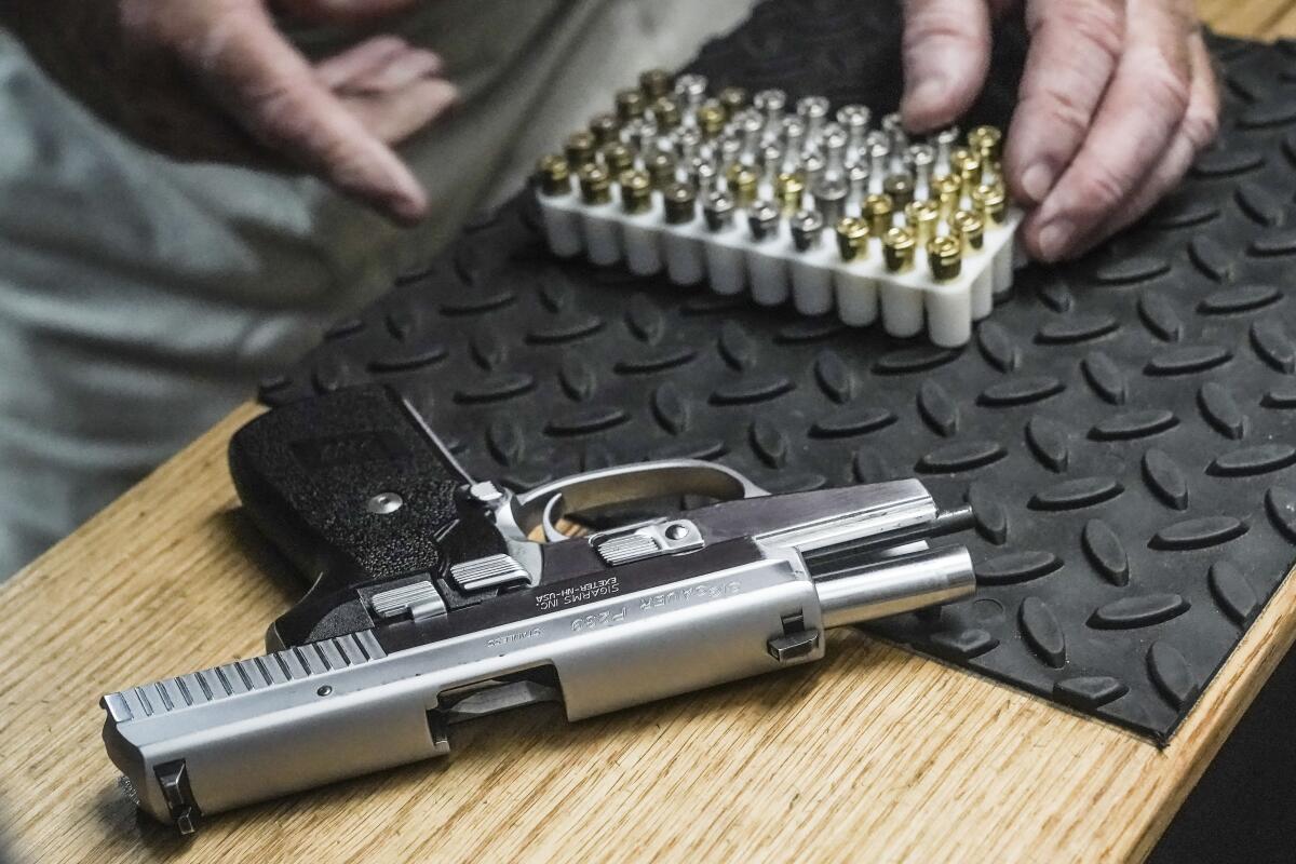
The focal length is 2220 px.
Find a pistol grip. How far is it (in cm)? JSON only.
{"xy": [351, 499], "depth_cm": 50.3}
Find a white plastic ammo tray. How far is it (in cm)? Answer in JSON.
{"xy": [786, 206], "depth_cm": 59.1}
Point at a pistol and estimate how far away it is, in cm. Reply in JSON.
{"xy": [503, 598], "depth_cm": 47.1}
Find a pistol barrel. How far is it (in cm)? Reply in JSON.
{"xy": [895, 585], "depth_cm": 47.3}
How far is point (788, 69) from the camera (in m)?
0.677
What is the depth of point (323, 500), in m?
0.505
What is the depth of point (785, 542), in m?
0.479
